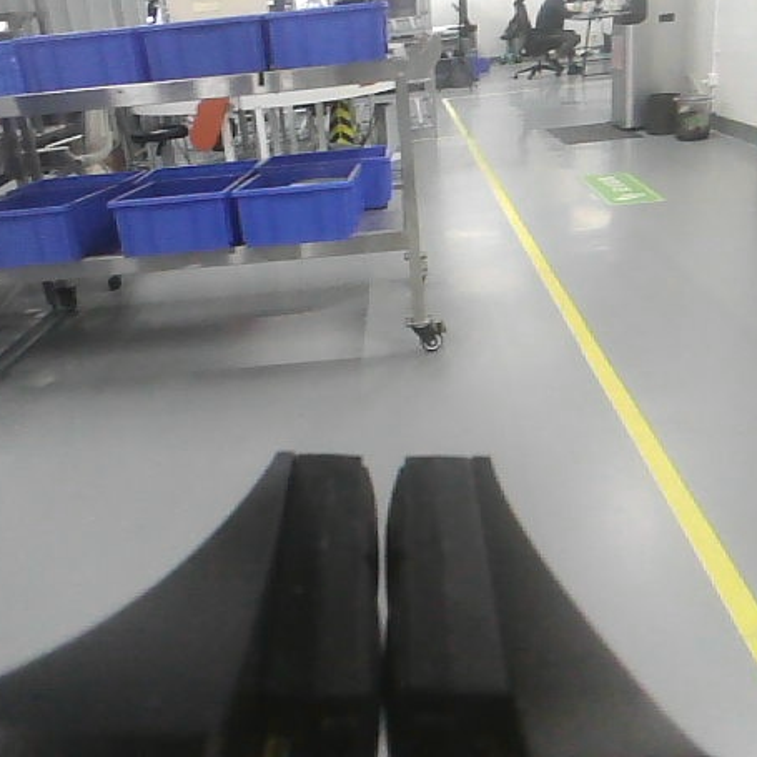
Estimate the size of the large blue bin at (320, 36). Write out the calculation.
Actual size ~ 34.0 cm
Edges: (268, 41), (387, 30)
Size in the image = sqrt((387 - 268)**2 + (41 - 30)**2) = 120 px
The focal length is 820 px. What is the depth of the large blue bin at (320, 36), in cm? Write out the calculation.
Depth = focal length * actual size / size in the image = 820 * 34.0 / 120 = 232.3 cm
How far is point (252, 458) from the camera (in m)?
2.012
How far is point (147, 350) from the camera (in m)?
2.784
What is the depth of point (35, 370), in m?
2.730
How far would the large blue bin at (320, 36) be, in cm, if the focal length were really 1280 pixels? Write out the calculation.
Depth = focal length * actual size / size in the image = 1280 * 34.0 / 120 = 362.7 cm
